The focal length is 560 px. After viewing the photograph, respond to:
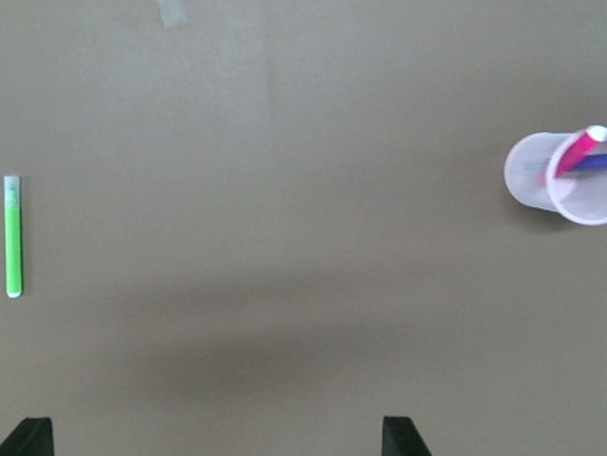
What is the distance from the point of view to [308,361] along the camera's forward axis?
0.641 metres

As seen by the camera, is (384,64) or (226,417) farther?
(226,417)

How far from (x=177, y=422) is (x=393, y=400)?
0.251m

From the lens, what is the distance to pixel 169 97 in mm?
580

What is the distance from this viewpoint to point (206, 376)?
631 millimetres

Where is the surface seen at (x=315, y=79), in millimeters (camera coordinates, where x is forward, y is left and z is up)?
(594, -12, 158)

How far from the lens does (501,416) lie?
67.6 cm

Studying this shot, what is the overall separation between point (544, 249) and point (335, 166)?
0.839ft

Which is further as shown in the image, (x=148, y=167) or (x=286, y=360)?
(x=286, y=360)

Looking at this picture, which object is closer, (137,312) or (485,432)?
(137,312)

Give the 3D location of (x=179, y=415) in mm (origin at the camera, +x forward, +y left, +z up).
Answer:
(634, 144, -215)

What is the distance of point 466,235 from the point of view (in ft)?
2.095

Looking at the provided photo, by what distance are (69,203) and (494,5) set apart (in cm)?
50.1

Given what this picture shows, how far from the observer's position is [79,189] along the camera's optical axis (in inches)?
22.99

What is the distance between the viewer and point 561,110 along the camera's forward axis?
62.8cm

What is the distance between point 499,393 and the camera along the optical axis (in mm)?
671

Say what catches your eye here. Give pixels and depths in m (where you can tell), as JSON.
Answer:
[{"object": "holder", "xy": [574, 176]}, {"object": "green pen", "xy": [15, 238], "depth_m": 0.577}]

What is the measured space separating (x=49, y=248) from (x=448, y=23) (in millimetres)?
493
